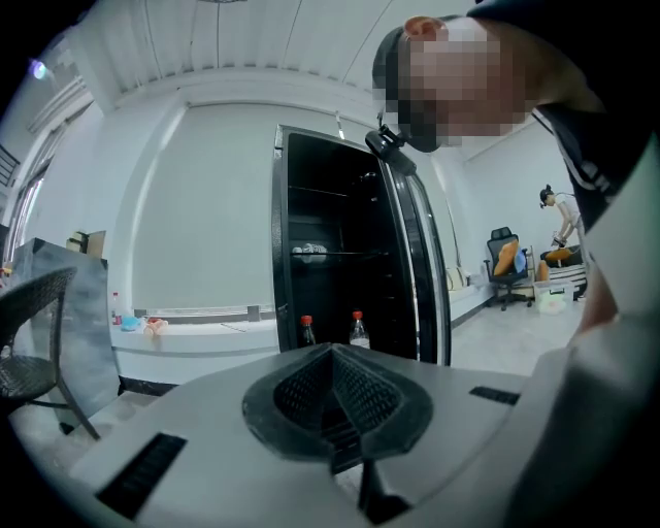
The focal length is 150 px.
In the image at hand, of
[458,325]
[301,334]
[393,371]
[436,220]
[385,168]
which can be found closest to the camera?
[393,371]

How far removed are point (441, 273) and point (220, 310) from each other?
4.296 feet

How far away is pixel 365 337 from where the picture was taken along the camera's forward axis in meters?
0.47

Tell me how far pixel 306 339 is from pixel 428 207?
0.79m

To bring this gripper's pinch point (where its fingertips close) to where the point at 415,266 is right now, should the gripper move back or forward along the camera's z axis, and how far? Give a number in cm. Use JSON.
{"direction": "forward", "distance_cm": 29.2}

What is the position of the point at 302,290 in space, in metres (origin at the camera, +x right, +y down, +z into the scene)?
(-0.104, 0.101, 0.616)

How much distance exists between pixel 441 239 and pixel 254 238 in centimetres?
214.4

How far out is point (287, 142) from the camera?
1.160ft

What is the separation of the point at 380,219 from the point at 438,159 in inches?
110.74

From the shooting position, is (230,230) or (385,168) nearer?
(385,168)

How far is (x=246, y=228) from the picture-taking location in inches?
39.77

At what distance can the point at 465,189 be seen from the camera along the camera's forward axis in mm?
1928

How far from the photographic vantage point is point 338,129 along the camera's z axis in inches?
57.53

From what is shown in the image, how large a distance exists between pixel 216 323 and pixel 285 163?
1.10 m

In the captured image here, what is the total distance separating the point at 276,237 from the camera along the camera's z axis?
11.91 inches

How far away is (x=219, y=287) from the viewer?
899 mm

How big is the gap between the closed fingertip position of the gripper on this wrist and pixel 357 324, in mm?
408

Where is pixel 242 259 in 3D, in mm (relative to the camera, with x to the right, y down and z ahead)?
(-577, -40, 976)

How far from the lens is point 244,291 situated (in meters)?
0.95

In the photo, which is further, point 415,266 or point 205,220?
point 205,220

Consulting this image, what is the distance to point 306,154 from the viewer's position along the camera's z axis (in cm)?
43.8

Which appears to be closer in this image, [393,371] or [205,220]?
[393,371]

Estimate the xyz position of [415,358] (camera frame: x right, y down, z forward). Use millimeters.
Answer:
(250, 269, 377)

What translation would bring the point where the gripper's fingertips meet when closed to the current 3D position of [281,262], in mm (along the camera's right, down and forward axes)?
(-100, -59, 185)

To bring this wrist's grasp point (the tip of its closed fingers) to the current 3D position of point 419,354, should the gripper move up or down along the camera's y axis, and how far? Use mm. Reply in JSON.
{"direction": "down", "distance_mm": 201}

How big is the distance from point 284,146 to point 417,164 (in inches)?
94.29

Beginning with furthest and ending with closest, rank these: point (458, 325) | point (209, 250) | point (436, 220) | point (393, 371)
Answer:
point (436, 220) → point (458, 325) → point (209, 250) → point (393, 371)
